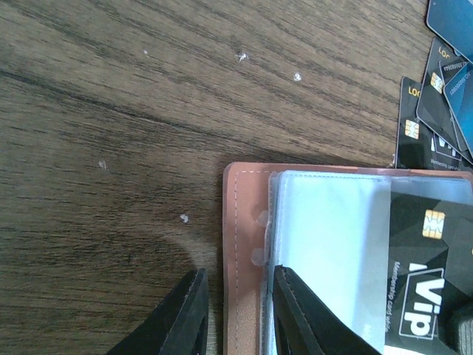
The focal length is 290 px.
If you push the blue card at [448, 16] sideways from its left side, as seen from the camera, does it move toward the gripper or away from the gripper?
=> away from the gripper
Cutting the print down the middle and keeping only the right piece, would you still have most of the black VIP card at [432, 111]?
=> yes
